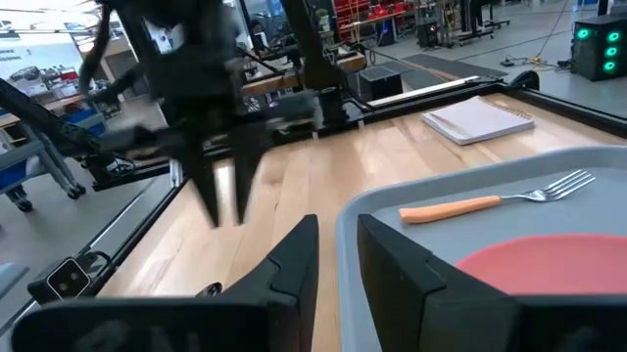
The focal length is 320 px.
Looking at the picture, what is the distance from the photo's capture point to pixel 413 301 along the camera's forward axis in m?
0.07

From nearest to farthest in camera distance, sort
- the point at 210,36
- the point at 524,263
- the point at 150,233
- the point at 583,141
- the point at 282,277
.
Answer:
the point at 282,277 → the point at 210,36 → the point at 524,263 → the point at 583,141 → the point at 150,233

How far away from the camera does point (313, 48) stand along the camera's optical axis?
62.6cm

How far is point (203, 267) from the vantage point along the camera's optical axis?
399mm

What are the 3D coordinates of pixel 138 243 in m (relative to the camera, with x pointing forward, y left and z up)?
(0.494, 0.272, -0.108)

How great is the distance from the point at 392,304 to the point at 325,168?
49.5cm

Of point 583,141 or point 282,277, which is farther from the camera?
point 583,141

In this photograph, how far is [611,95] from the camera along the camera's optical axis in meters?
2.54

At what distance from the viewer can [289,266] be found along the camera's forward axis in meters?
0.07

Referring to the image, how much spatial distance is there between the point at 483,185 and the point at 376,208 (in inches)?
5.29

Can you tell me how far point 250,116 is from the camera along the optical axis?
26.1cm

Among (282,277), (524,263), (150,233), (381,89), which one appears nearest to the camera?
(282,277)

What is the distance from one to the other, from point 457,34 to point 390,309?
18.818ft

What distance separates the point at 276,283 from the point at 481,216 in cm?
33.6

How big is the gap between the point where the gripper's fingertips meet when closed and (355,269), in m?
0.21

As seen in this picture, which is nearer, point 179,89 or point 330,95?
point 179,89

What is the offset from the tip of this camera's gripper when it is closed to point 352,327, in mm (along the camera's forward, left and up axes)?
(119, -18, -91)

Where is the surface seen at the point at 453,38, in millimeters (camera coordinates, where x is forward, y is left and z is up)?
(4917, -2190, 2130)

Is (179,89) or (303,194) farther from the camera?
(303,194)

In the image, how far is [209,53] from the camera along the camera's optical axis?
0.23 metres

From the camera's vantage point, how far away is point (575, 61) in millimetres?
3073

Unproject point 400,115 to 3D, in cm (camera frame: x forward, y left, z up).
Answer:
(72.6, -20.1, 13.6)

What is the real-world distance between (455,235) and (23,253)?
3.58 m

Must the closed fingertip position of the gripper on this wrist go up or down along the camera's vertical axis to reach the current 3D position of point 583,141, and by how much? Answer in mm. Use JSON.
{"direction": "up", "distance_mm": 65}

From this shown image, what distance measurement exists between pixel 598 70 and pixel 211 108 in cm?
379.0

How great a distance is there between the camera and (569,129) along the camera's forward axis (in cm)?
47.0

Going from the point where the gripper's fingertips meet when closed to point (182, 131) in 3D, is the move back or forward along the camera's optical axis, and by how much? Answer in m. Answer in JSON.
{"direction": "forward", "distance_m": 0.146}
